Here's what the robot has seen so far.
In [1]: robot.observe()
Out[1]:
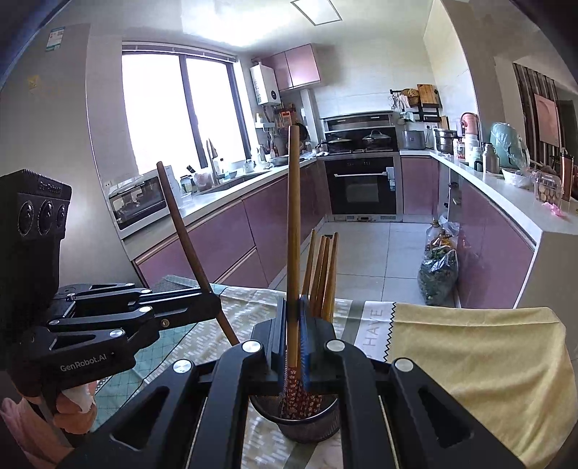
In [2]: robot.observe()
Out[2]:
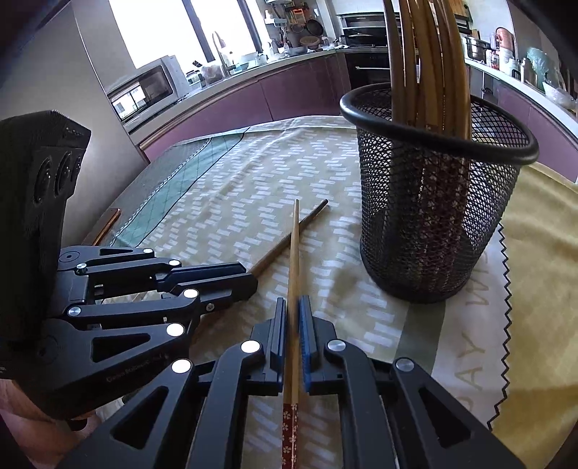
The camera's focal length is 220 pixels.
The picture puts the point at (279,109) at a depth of 1.1 m.
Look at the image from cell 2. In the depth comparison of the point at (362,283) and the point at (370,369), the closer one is the point at (370,369).
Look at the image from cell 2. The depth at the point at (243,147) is 0.3 m.
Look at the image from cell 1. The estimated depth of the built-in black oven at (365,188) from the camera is 2.2 m.
